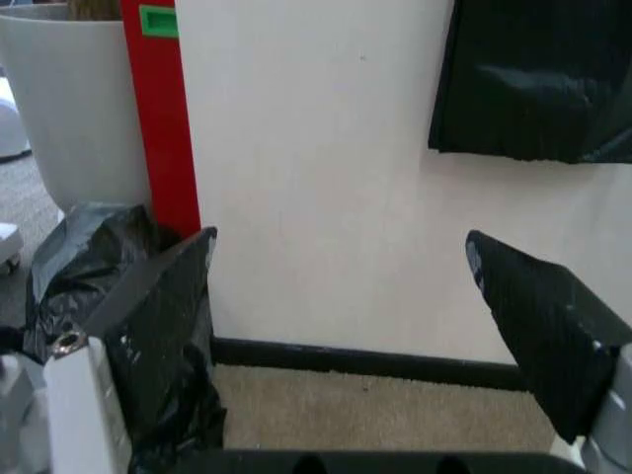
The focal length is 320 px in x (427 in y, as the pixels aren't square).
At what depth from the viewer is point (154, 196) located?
72.3cm

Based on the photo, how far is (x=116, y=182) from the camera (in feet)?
2.54

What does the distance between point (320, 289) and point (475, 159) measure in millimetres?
325

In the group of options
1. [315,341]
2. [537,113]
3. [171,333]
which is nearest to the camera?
[171,333]

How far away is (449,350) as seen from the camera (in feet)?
2.21

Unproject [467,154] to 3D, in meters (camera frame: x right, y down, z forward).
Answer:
(0.244, -0.103, 0.510)

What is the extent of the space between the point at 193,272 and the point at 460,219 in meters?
0.54

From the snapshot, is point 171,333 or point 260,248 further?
point 260,248

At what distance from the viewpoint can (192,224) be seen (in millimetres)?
740

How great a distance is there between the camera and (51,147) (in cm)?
74.4

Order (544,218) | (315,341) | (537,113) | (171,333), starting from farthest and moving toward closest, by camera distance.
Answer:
1. (315,341)
2. (544,218)
3. (537,113)
4. (171,333)

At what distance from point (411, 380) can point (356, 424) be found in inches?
5.98

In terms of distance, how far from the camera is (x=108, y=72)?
26.68 inches

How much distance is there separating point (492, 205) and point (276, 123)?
376 mm

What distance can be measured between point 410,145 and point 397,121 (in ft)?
0.12

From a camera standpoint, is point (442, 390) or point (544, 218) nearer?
point (544, 218)

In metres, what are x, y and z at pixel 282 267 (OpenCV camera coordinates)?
(-0.062, 0.039, 0.619)

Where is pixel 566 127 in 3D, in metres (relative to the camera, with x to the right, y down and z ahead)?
(0.349, -0.118, 0.440)

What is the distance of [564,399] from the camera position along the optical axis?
81 millimetres

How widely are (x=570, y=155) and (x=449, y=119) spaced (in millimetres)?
181

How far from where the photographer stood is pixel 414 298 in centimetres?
62.8

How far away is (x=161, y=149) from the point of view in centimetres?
68.2

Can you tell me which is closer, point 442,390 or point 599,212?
point 599,212
